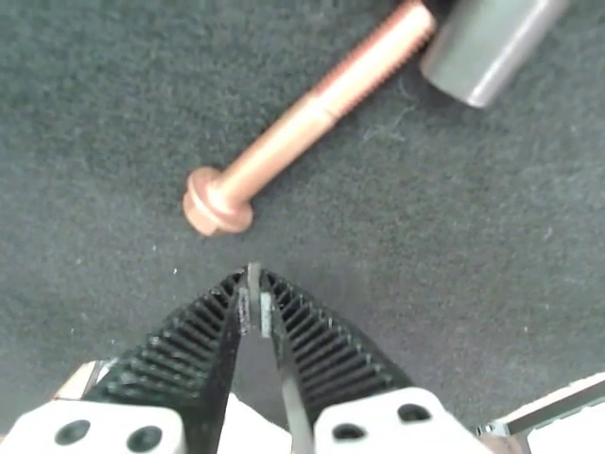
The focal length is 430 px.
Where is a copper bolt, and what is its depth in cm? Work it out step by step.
Location: (217, 198)
Edges: (191, 222), (434, 28)
Span in the image = √((434 − 191)² + (222 − 28)²) = 311 px
Real span ≈ 7.8 cm
Depth = focal length × real span / span in the image = 430 × 7.8 / 311 = 10.8 cm
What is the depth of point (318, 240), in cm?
13.6
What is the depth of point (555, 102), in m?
0.10
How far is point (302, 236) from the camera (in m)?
0.14
